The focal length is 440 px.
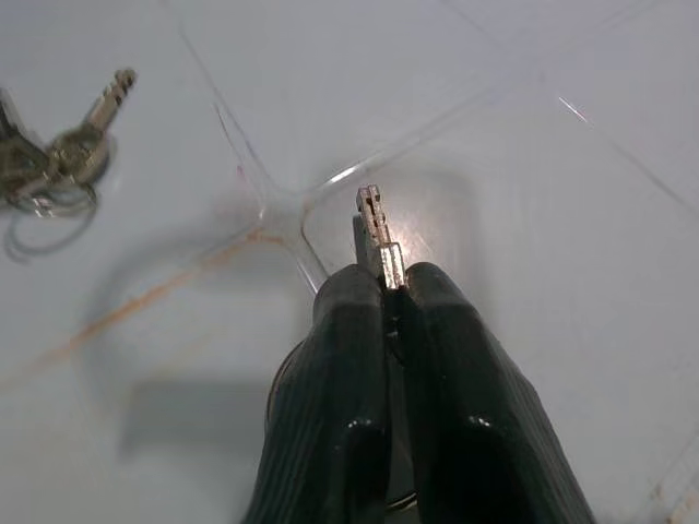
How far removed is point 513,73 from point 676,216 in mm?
72

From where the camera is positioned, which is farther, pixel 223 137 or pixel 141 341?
pixel 223 137

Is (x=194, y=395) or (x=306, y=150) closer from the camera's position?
(x=194, y=395)

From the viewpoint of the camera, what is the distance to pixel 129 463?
0.092m

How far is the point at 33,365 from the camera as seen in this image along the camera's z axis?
102mm

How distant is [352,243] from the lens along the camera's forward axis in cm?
11.8

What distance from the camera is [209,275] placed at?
0.374 ft

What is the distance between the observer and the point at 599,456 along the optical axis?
9.3cm

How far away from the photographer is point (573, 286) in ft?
0.369

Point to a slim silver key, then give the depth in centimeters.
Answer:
(376, 235), 11.6 centimeters

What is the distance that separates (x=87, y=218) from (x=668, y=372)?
0.499 feet

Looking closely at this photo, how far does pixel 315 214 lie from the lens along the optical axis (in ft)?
0.406

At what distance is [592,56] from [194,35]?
149 millimetres

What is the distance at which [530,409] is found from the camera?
0.064 m

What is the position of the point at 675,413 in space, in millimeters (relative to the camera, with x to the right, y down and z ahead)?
(71, 34, 97)

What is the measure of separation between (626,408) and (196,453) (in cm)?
9.4

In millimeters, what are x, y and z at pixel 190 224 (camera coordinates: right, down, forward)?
(-44, -10, 122)

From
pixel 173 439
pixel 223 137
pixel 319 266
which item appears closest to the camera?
pixel 173 439
